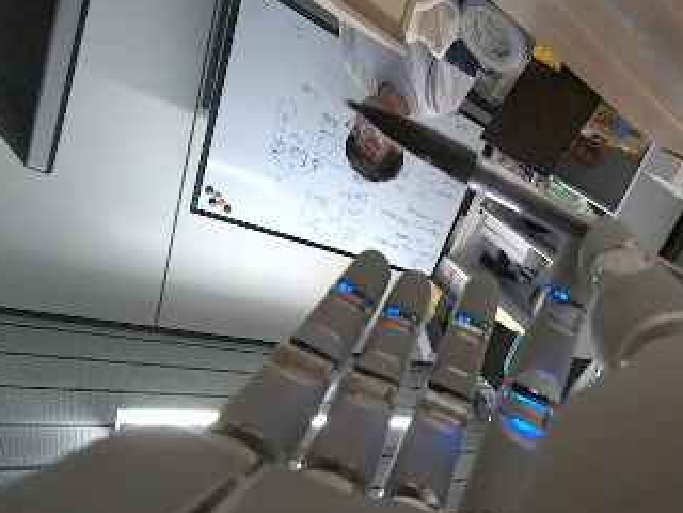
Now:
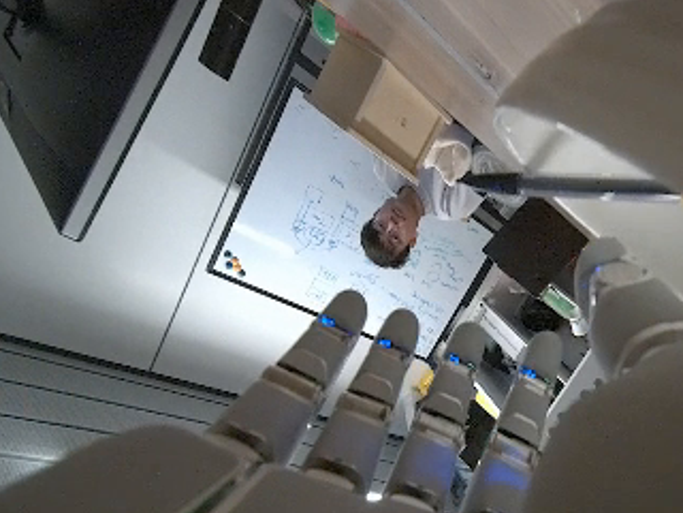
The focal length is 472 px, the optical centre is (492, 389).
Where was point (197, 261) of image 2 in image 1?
[179, 202]
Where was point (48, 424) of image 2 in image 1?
[67, 390]
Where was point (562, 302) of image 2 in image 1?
[566, 194]
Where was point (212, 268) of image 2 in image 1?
[196, 207]
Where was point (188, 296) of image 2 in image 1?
[178, 241]
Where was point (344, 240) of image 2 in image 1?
[327, 157]
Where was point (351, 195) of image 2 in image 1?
[327, 104]
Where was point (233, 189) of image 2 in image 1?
[201, 114]
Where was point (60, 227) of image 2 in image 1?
[25, 158]
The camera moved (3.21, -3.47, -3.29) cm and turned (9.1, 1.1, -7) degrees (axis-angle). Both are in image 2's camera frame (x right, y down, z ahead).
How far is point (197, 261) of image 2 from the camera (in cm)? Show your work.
In image 1: (179, 202)
Lens distortion: small, but non-square pixels can throw off triangulation
Estimated depth ≈ 214.3 cm
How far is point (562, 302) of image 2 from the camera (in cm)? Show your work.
In image 1: (566, 194)
Lens distortion: small, but non-square pixels can throw off triangulation
Estimated depth ≈ 242.2 cm
